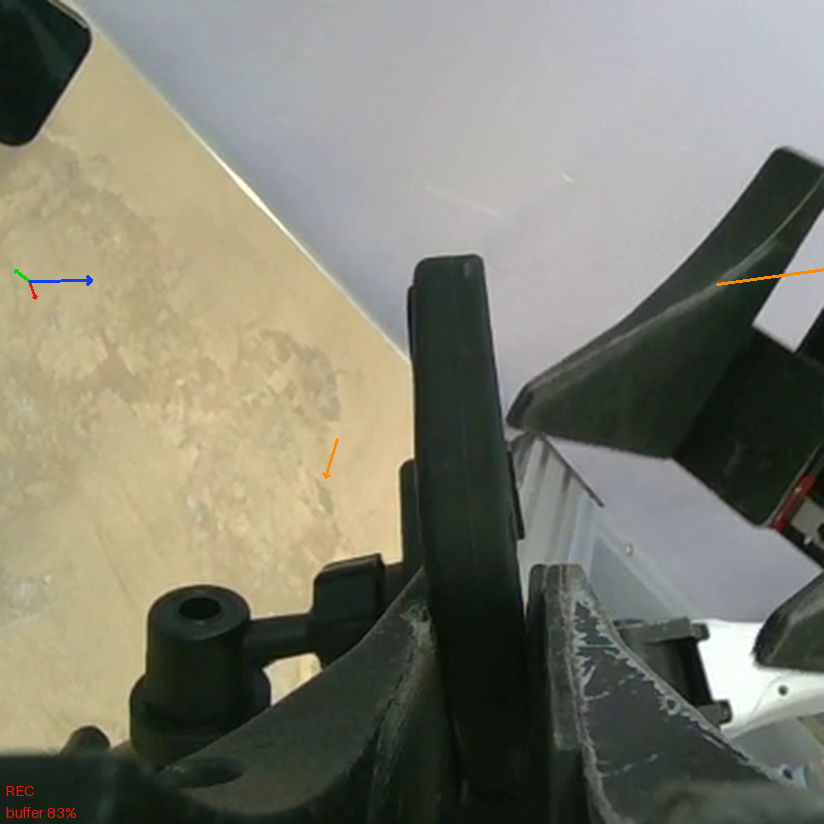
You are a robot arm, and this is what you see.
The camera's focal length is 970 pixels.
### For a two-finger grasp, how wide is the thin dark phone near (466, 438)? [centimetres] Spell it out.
one centimetre

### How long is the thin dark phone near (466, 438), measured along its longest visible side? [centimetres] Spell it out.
eight centimetres

